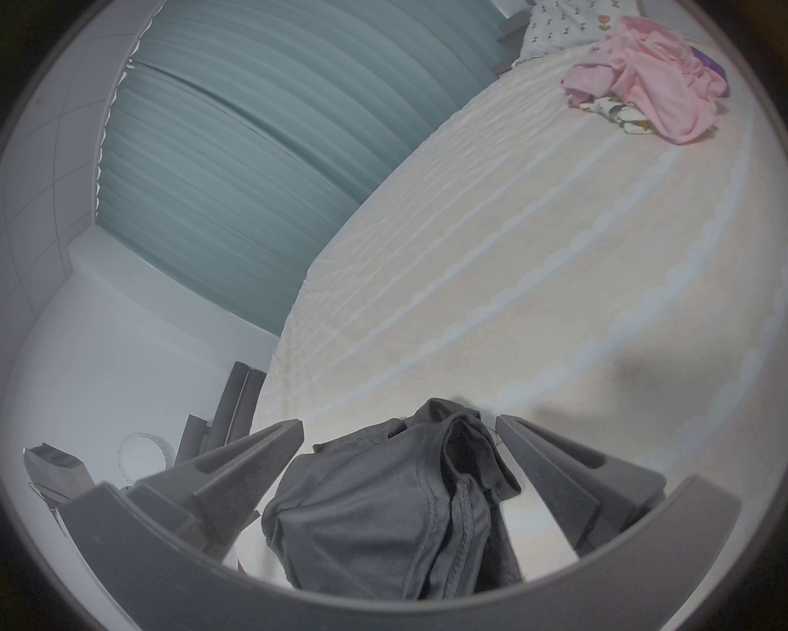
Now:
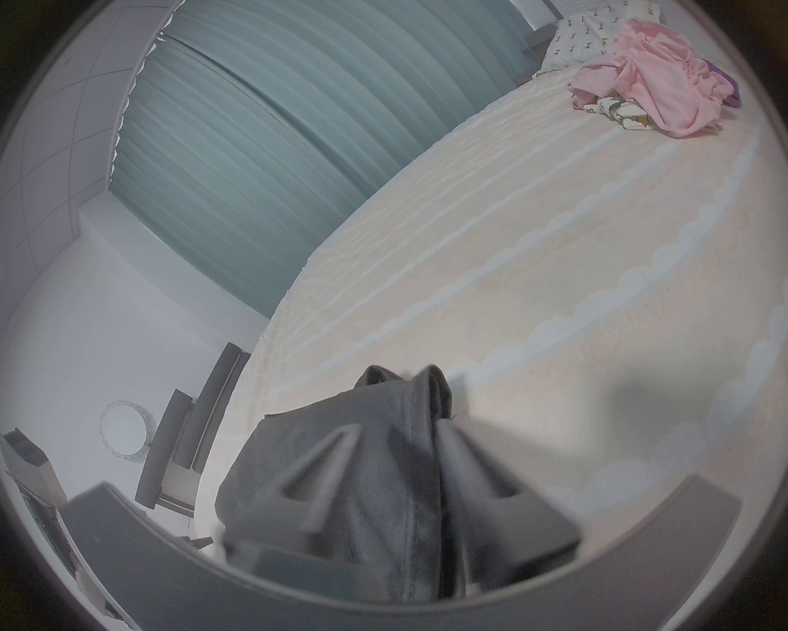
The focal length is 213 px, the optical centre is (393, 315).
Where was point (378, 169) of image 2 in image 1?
[368, 174]
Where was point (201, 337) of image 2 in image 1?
[208, 360]
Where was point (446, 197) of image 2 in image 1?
[456, 207]
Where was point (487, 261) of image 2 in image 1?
[518, 281]
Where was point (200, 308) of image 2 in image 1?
[203, 331]
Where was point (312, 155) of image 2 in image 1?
[300, 166]
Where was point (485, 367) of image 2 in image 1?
[535, 385]
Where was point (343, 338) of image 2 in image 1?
[377, 360]
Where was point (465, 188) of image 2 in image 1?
[475, 197]
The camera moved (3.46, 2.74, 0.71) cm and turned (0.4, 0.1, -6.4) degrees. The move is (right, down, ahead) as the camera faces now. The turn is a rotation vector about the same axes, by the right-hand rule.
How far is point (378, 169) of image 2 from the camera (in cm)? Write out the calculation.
Match in image 1: (368, 174)
Lens distortion: too large to triangulate
Depth ≈ 120.2 cm
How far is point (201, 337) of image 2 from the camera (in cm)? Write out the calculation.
Match in image 1: (208, 360)
Lens distortion: too large to triangulate
Depth ≈ 167.4 cm
